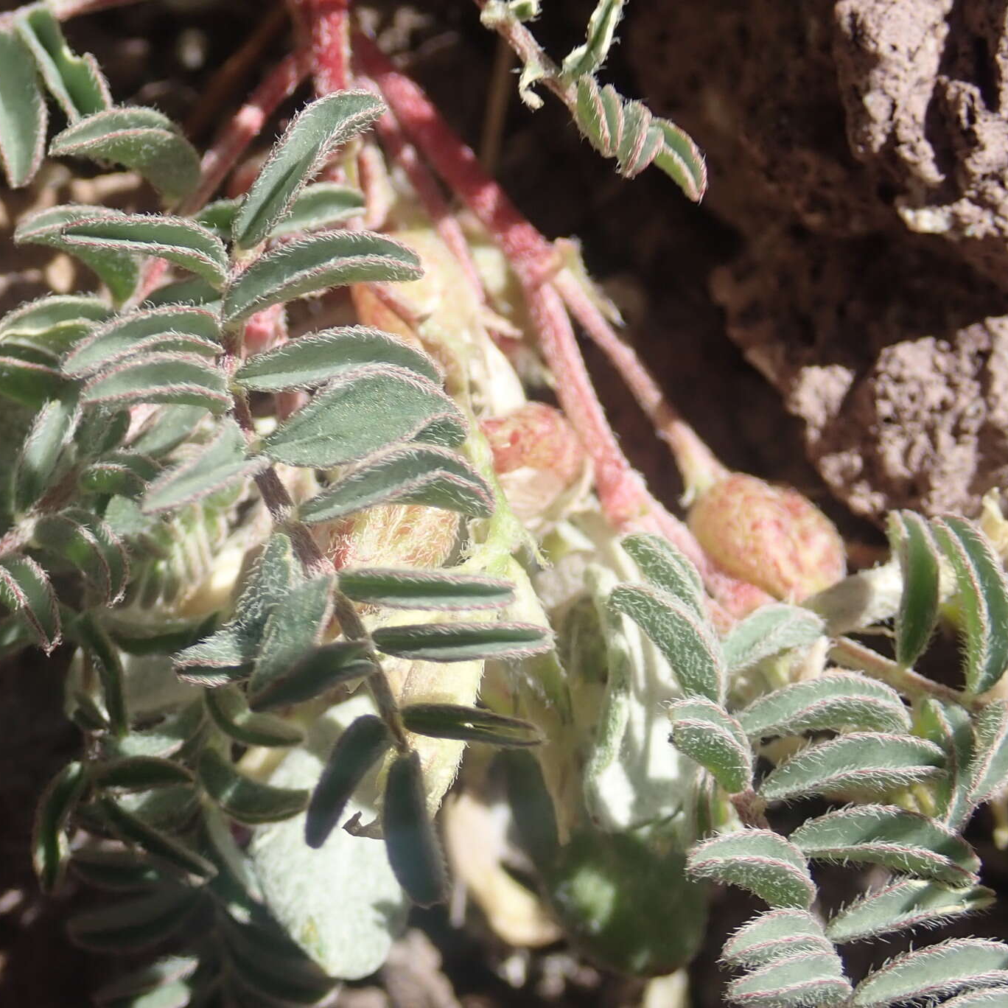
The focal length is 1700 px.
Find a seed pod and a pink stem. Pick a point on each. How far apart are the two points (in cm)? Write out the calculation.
Seed pod: pixel (768, 536), depth ≈ 9.7 cm
Pink stem: pixel (543, 309), depth ≈ 10.4 cm
Gap across the image ≈ 1.8 cm
Depth gap = 10.4 - 9.7 = 0.7 cm
Total distance = sqrt(gap across the image^2 + depth gap^2) = sqrt(1.8^2 + 0.7^2) = 1.9 cm
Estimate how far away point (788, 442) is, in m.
0.116
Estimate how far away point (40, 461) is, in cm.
8.2
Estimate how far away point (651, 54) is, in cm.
11.4
